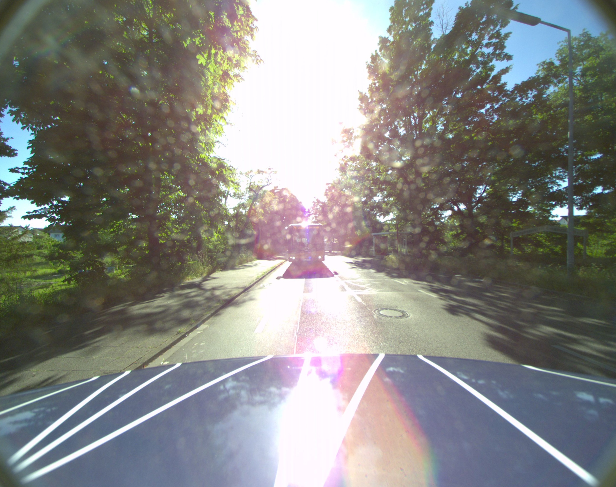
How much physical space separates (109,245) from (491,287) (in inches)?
610

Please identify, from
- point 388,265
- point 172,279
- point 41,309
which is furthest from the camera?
point 388,265

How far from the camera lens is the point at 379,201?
2638 cm

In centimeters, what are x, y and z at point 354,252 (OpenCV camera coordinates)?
(586, 84, 2799)

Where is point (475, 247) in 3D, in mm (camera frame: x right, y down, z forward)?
(16554, 125, 21490)

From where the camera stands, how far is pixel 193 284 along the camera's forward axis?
8.68 metres

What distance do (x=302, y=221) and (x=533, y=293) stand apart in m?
38.7

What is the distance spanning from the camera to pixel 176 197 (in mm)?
11553

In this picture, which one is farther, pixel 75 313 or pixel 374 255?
pixel 374 255

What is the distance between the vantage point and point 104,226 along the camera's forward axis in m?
7.03

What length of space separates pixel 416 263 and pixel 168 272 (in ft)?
41.9

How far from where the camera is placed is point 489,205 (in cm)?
1928

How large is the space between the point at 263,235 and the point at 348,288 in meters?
33.0

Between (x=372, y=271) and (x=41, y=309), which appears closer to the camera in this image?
(x=41, y=309)

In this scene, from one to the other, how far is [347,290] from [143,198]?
8.24 meters

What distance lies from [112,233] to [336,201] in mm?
23696

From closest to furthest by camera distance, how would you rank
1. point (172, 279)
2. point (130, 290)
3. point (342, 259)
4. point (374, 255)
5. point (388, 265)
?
1. point (130, 290)
2. point (172, 279)
3. point (388, 265)
4. point (374, 255)
5. point (342, 259)

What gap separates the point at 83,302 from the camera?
5138mm

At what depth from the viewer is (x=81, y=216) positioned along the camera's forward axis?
25.1ft

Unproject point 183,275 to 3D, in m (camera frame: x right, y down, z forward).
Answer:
(-5.71, 1.31, 9.79)

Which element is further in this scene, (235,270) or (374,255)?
(374,255)

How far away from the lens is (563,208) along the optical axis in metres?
10.5

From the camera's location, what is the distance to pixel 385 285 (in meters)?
8.54
